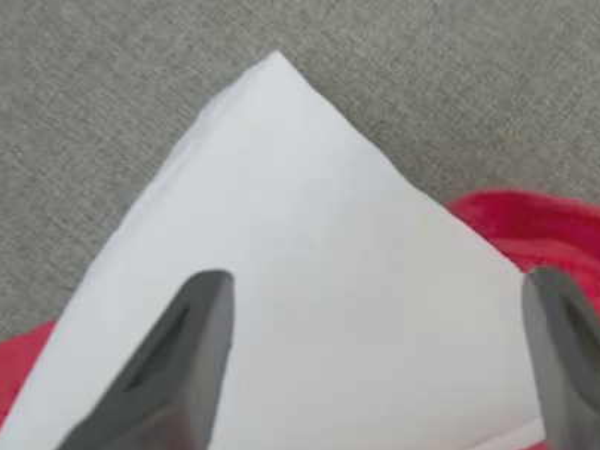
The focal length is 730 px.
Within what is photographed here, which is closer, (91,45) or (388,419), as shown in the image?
(388,419)

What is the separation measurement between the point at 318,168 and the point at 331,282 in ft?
0.075

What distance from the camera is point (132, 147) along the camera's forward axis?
17.6 centimetres

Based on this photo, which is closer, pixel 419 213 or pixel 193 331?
pixel 193 331

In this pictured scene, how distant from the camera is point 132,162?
0.176m

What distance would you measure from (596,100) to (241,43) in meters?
0.084

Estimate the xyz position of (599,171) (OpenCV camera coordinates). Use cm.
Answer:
(6.8, -1.2, 15.9)

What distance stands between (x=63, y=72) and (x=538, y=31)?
11.2cm

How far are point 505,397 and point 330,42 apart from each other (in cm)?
8.9

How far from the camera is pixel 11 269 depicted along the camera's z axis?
0.181m

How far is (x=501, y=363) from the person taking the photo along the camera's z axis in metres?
0.135

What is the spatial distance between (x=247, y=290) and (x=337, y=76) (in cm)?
5.7

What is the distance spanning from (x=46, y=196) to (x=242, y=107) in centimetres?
5.8

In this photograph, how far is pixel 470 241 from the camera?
0.457ft

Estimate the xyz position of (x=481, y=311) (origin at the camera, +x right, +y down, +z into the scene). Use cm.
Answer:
(3.5, 1.7, 13.7)

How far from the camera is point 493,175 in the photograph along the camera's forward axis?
162 millimetres

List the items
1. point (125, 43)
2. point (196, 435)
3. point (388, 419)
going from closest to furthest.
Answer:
point (196, 435), point (388, 419), point (125, 43)

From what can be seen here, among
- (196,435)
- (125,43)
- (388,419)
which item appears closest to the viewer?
(196,435)

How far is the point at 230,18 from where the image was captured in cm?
17.4

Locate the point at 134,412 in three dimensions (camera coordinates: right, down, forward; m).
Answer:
(-0.017, 0.020, 0.082)

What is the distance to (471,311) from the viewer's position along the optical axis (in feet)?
0.449

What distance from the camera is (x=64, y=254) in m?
0.178
